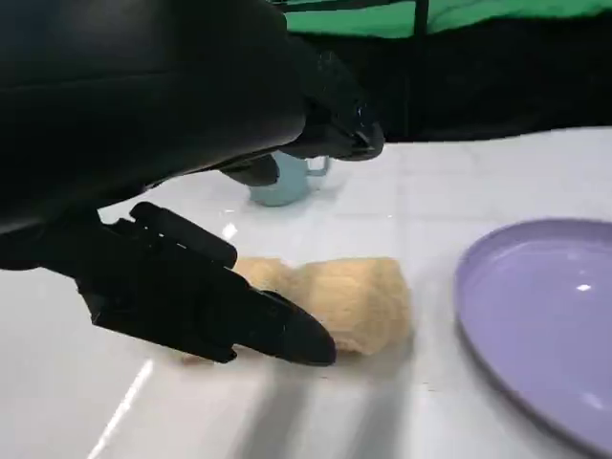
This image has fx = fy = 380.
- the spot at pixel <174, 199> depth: 46.6 centimeters.
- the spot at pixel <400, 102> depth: 76.1 centimeters.
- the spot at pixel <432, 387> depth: 23.2 centimeters.
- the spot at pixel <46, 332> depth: 31.0 centimeters.
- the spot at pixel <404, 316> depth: 25.4 centimeters.
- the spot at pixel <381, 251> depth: 34.3 centimeters.
